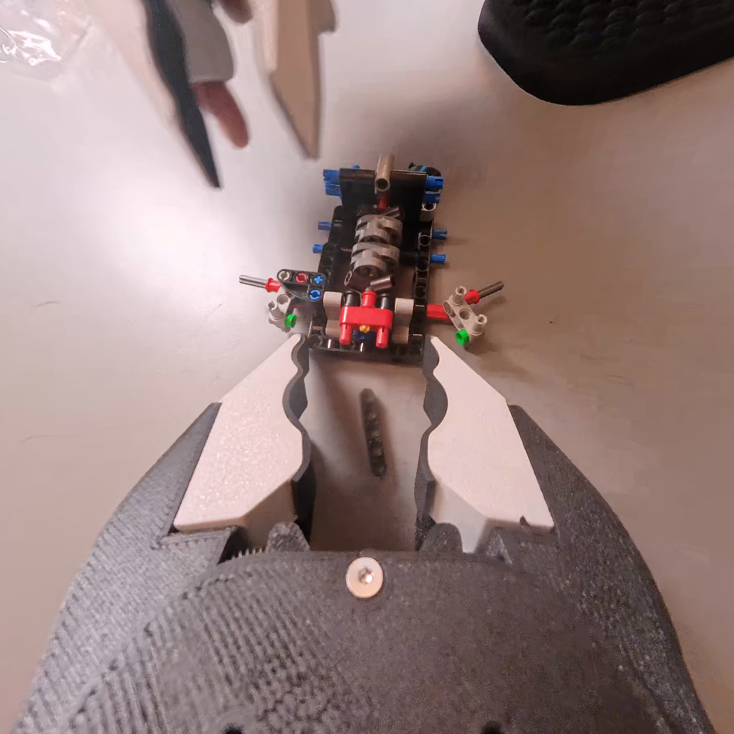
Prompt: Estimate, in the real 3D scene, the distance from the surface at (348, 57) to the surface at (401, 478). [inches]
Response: 11.5 inches

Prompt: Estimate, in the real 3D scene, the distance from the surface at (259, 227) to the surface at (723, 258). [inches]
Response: 10.0 inches

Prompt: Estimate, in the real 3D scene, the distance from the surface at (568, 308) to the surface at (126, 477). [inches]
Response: 9.2 inches

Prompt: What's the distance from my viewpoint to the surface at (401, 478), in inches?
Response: 5.5 inches

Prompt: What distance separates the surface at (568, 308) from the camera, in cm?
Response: 15.9 centimeters

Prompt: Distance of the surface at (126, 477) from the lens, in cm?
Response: 14.5 centimeters

